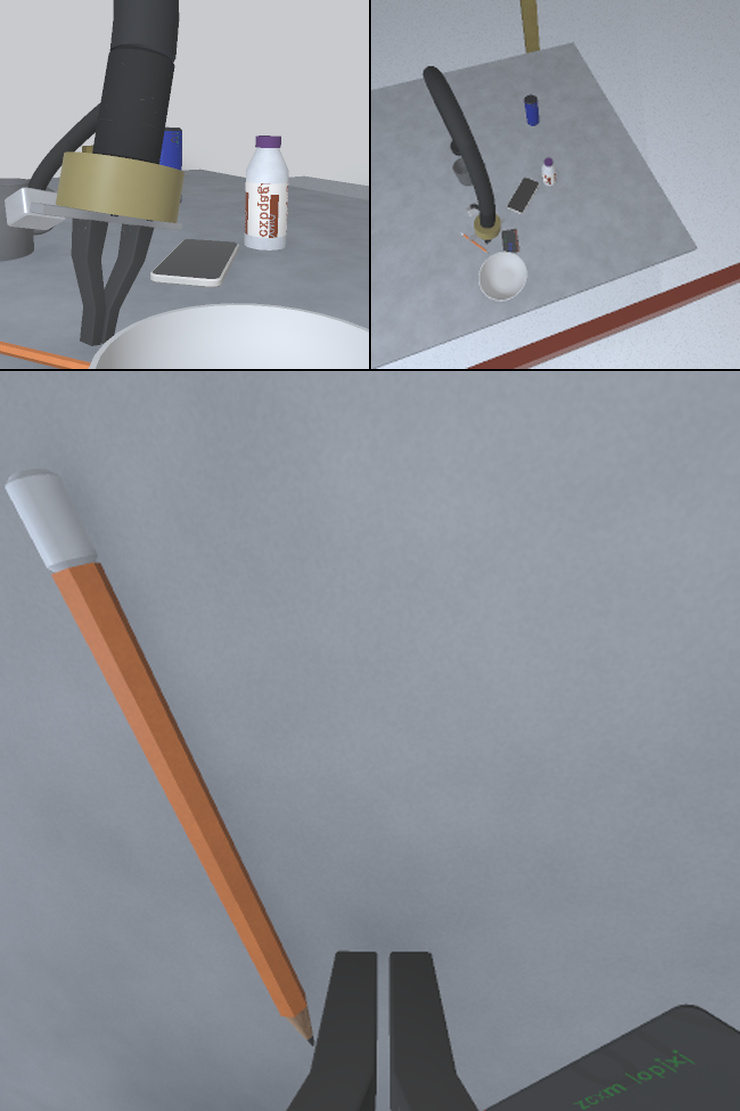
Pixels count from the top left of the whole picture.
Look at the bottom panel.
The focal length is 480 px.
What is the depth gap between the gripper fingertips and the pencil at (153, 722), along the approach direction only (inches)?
0.4 inches
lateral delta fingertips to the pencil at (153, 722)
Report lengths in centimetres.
left 4.0 centimetres
